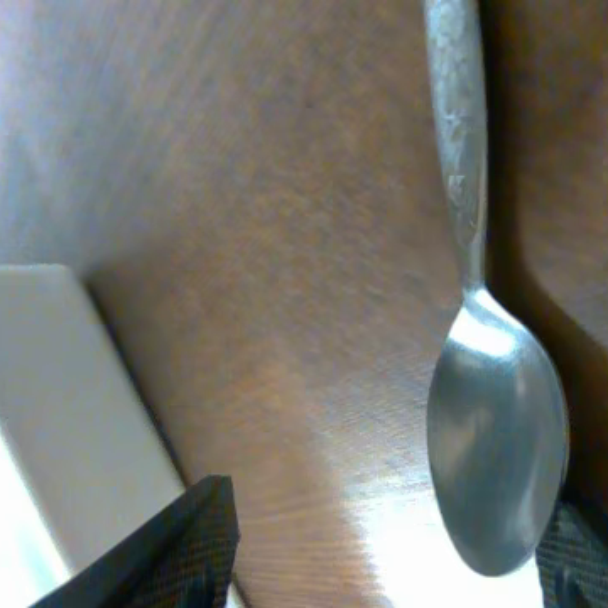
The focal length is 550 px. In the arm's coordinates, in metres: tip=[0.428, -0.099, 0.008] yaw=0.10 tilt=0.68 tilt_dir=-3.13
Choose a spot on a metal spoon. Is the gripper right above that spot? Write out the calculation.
Metal spoon: at (490, 421)
Going straight down, the gripper lands at: (447, 446)
Error right in the image: about 0.015 m
Error up in the image: about 0.019 m
Image right, in the arm's axes = (cos(yaw), sin(yaw)) = (cos(0.10), sin(0.10)) = (0.995, 0.100)
Image up, in the arm's axes = (-sin(yaw), cos(yaw)) = (-0.100, 0.995)
Move = error right * image right + error up * image up = 0.015 * (0.995, 0.100) + 0.019 * (-0.100, 0.995) = (0.013, 0.020) m
Target = tip + move = (0.428, -0.099) + (0.013, 0.020) = (0.441, -0.079) m
Length of the move = sqrt(0.013^2 + 0.020^2) = 0.024 m
Lined up (within 0.02 m)? 0.024 >= 0.02, so no
